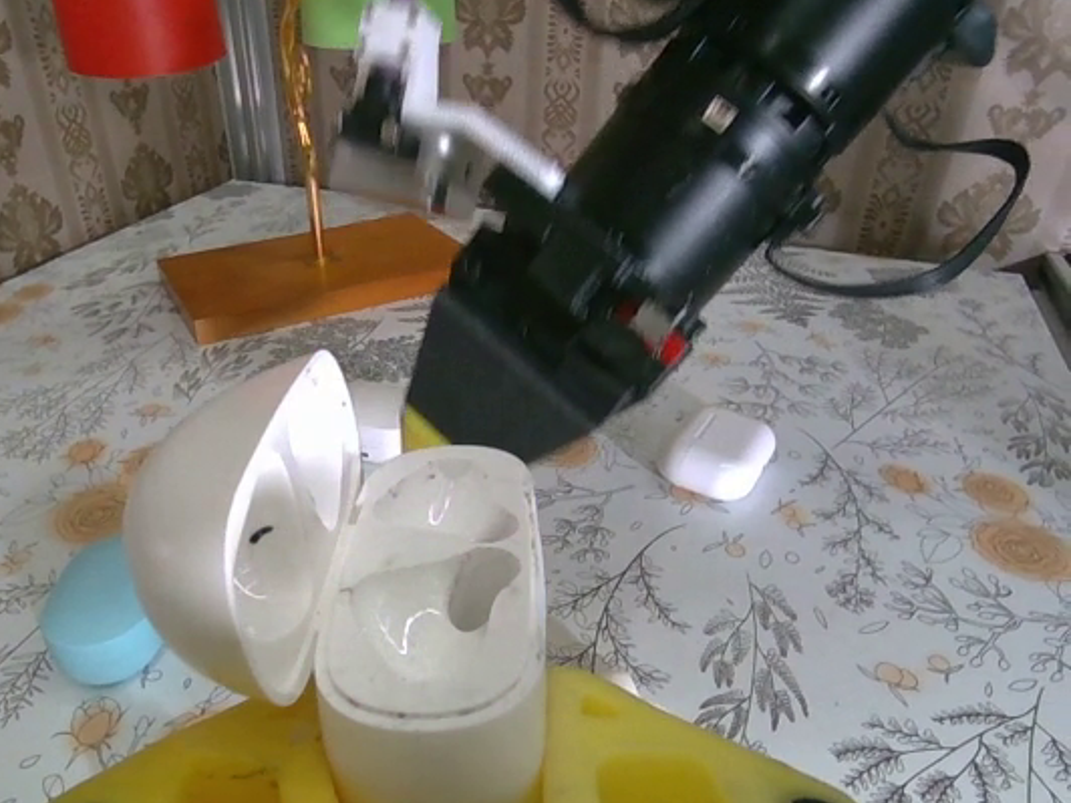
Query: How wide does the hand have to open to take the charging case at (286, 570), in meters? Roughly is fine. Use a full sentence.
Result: The width of the charging case at (286, 570) is 0.04 m.
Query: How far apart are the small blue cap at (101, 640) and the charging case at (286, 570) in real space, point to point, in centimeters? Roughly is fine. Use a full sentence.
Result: Measured point to point, the small blue cap at (101, 640) and the charging case at (286, 570) are 22 cm apart.
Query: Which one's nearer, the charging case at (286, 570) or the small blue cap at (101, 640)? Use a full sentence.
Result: Comparing the charging case at (286, 570) and the small blue cap at (101, 640), the smaller distance from the camera belongs to the charging case.
